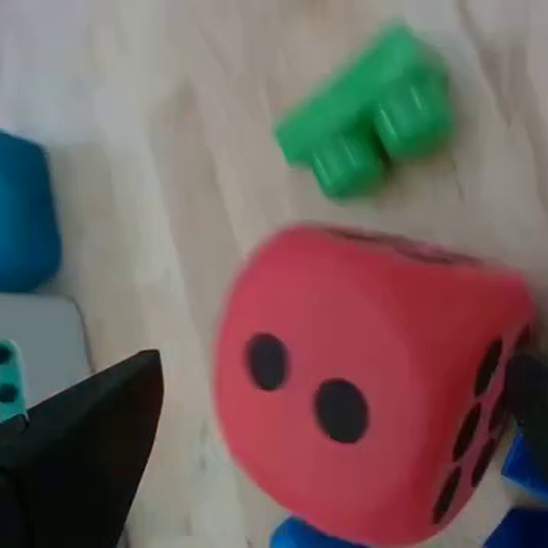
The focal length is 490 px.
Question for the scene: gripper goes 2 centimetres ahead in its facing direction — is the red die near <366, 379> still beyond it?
no
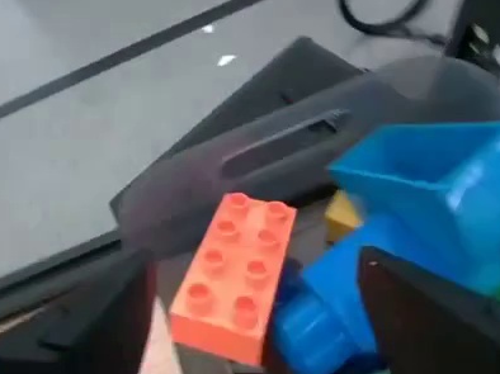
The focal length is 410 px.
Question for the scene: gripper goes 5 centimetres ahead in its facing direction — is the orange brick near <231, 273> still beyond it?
no
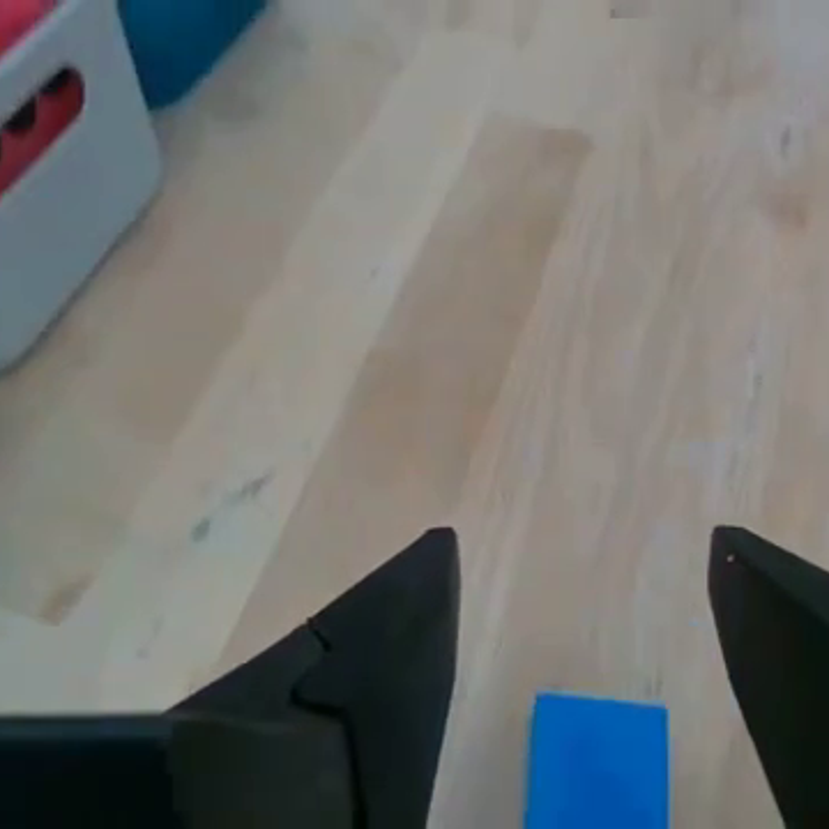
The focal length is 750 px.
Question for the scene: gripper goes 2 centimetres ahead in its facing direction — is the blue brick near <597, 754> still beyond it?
yes
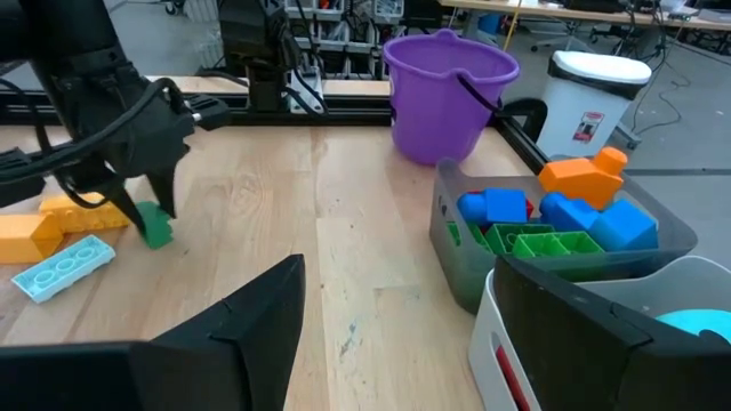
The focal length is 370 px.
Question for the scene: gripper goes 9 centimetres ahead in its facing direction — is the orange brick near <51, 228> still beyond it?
yes
